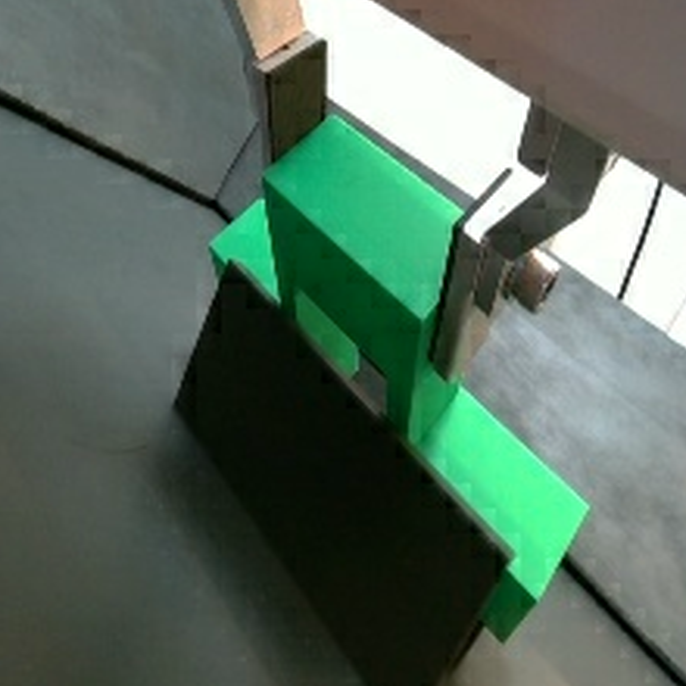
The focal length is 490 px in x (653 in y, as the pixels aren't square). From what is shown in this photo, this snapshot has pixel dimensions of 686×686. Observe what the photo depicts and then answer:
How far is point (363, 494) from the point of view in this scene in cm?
14.3

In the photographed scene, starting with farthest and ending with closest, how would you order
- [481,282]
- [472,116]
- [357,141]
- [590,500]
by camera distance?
[472,116] → [590,500] → [357,141] → [481,282]

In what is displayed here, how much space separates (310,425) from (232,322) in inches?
1.71

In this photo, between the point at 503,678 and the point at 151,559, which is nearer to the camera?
the point at 151,559

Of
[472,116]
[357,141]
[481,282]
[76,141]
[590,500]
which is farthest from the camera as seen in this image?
[472,116]

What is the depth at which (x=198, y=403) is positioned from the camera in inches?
7.13

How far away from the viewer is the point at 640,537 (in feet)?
1.07

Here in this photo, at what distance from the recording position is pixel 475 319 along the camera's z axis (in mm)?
122

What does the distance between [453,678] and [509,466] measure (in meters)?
0.06

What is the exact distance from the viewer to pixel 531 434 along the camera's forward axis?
0.37 metres

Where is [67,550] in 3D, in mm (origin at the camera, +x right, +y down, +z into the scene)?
(-65, 36, 112)

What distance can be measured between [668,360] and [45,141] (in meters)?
0.50

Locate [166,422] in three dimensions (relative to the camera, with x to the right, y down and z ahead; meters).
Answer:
(-0.064, 0.022, 0.177)

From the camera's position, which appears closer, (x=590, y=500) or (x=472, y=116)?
(x=590, y=500)

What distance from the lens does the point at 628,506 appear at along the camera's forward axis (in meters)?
0.34

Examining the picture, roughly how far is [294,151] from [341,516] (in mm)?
84

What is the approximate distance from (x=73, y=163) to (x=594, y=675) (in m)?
0.40

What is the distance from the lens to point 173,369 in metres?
0.21

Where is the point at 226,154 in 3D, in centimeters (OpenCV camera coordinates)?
(-12.7, -15.4, 53.2)

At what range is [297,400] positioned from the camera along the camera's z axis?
0.516 feet

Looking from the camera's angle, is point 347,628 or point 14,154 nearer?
point 347,628

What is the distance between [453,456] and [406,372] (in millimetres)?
45

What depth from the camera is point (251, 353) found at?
0.555 ft
